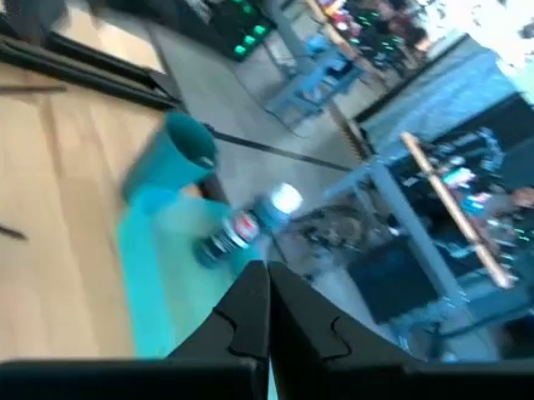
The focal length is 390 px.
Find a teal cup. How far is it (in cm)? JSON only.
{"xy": [176, 164], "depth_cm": 44.6}
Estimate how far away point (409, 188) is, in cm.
298.5
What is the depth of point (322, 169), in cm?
369.6
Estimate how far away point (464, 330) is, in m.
3.00
